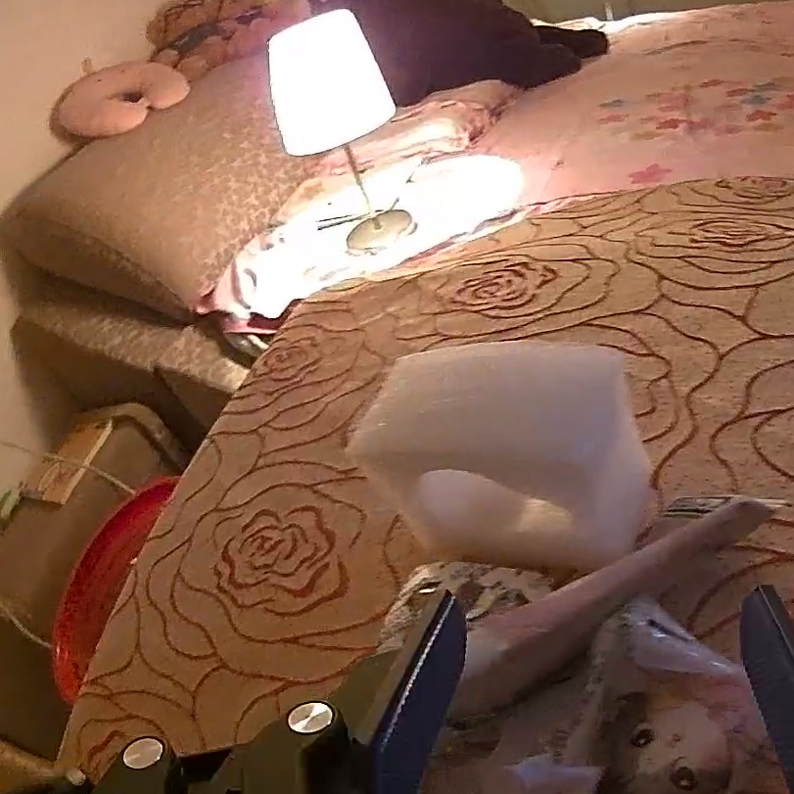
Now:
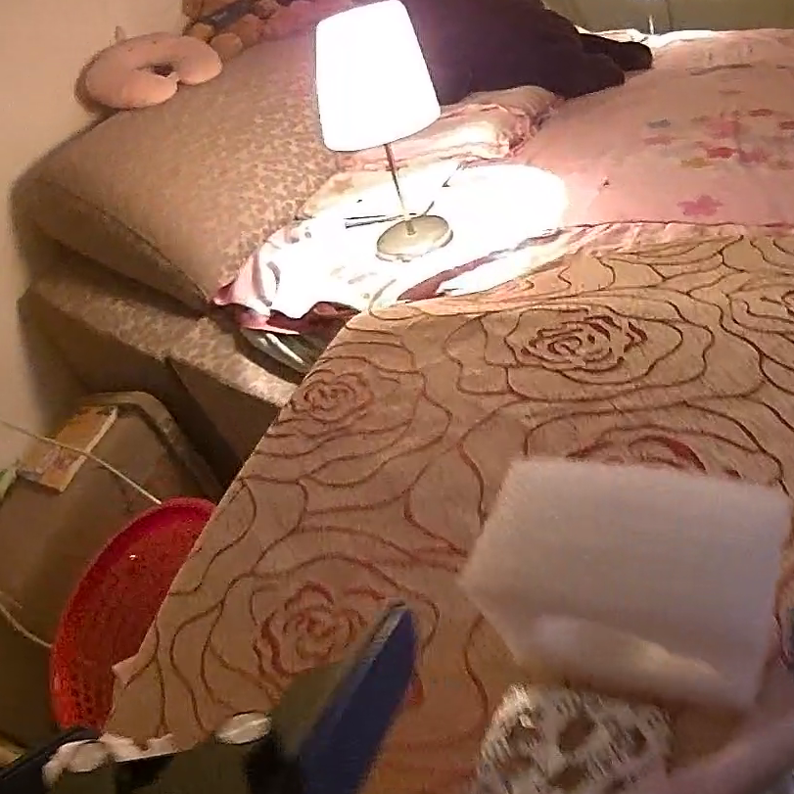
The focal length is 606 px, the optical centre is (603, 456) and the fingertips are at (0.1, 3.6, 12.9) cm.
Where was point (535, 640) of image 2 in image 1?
[425, 510]
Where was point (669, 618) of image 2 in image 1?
[518, 454]
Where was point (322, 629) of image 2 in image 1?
[271, 543]
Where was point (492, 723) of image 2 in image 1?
[398, 597]
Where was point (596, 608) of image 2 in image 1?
[452, 455]
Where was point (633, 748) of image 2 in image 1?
[514, 605]
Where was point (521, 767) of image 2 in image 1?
[417, 627]
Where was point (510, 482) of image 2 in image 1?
[393, 373]
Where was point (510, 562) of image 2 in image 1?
[387, 428]
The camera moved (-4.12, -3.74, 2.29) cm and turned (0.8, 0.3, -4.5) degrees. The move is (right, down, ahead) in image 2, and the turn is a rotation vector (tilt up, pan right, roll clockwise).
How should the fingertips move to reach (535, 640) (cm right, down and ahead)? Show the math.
Same point in image 1: (425, 510)
Lens distortion: small
Without the rotation = (425, 510) rotated by (-0.8, -0.3, 4.5) degrees = (417, 504)
Shift in y = 504 − 640 = -136 px
Pixels from centre = 504 − 456 = 48 px
Depth = (focal length × move down − pixels from centre × move ahead) / shift = (606 × (-3.74) − 48 × 2.29) / (-136) = (-2266.44 − 109.92) / (-136) = -2376.36 / (-136) = 17.5 cm
Right of the camera ≈ -2.1 cm
Down from the camera ≈ 5.5 cm
From the fingertips = (right, down, depth) − fingertips = (-2.1, 5.5, 17.5) − (0.1, 3.6, 12.9) = (-2.2, 1.9, 4.6) cm
Is that point where the fingertips would close? no
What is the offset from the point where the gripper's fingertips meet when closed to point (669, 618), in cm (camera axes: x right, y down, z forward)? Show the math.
Same point in image 1: (518, 454)
Lens distortion: small
Without the rotation = (518, 454) rotated by (-0.8, -0.3, 4.5) degrees = (515, 456)
Shift in y = 456 − 618 = -162 px
Pixels from centre = 456 − 456 = 0 px
Depth = (focal length × move down − pixels from centre × move ahead) / shift = (606 × (-3.74) − 0 × 2.29) / (-162) = (-2266.44 − 0) / (-162) = -2266.44 / (-162) = 14.0 cm
Right of the camera ≈ 1.6 cm
Down from the camera ≈ 3.9 cm
From the fingertips = (right, down, depth) − fingertips = (1.6, 3.9, 14.0) − (0.1, 3.6, 12.9) = (1.5, 0.3, 1.1) cm
Is that point where the fingertips would close? maybe
